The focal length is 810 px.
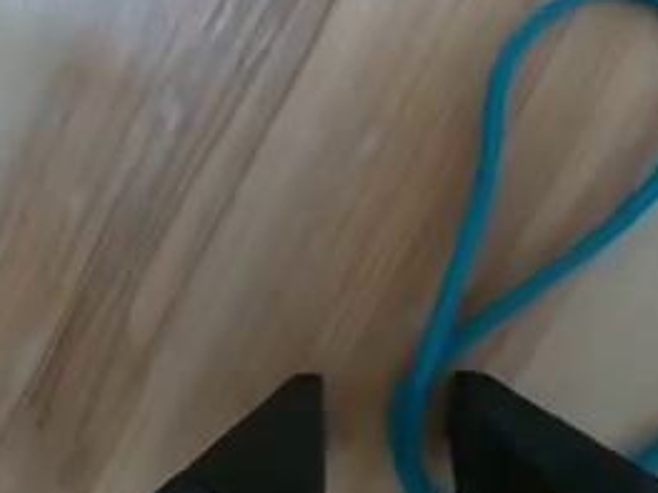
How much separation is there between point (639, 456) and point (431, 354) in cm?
3.1

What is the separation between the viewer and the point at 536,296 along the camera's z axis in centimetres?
10.1

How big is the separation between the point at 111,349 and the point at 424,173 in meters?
0.05

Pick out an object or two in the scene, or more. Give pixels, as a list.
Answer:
- teal rubber band (579,254)

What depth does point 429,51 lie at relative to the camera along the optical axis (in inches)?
3.79

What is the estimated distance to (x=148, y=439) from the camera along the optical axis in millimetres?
106

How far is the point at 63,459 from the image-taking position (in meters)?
0.11

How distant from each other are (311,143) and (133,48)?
0.078 ft

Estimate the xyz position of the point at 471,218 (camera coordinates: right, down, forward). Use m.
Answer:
(0.017, -0.003, 0.099)

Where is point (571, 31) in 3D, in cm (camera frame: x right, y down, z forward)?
(2.8, -2.5, 9.6)

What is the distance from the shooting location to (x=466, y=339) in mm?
103

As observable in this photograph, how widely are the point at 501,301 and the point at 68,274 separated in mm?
55

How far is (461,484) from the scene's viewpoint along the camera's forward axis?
9.7 cm

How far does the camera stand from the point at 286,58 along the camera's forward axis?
0.10 m

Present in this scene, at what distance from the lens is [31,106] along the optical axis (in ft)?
0.32
